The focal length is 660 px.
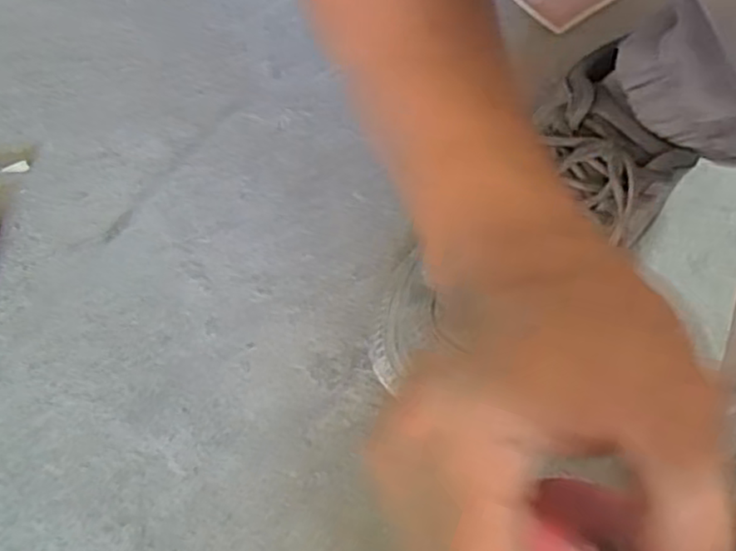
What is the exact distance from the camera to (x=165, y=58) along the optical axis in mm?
495

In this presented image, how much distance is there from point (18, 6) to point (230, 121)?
0.203 metres

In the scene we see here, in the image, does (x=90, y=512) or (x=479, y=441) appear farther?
(x=90, y=512)

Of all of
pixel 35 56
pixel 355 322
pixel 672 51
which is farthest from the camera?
pixel 35 56

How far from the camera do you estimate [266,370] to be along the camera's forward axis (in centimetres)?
40.2

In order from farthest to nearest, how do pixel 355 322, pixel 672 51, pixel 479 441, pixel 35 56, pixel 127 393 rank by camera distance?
1. pixel 35 56
2. pixel 355 322
3. pixel 127 393
4. pixel 672 51
5. pixel 479 441

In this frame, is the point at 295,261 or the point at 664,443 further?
the point at 295,261

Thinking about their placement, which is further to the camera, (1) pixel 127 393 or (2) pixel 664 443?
(1) pixel 127 393

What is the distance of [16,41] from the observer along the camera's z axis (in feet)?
1.579

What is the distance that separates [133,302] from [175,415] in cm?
8.0

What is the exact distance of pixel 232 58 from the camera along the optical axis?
0.505 meters

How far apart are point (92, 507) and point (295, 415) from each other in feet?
0.426

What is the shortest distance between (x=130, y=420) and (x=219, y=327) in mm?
80

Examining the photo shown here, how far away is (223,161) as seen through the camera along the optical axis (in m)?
0.457

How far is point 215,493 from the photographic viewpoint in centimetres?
36.7

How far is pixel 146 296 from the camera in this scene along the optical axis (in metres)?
0.408

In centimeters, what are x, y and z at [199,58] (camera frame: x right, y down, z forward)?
(-13.1, -16.5, 50.0)

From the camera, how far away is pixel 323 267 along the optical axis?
1.440 ft

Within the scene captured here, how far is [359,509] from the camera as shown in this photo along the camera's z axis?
1.232 ft

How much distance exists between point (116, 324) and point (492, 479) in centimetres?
31.1

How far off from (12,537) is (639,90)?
1.336ft

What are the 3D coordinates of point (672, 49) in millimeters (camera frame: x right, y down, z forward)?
(137, -103, 336)

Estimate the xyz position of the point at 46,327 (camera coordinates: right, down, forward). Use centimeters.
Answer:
(-20.5, 3.2, 39.2)
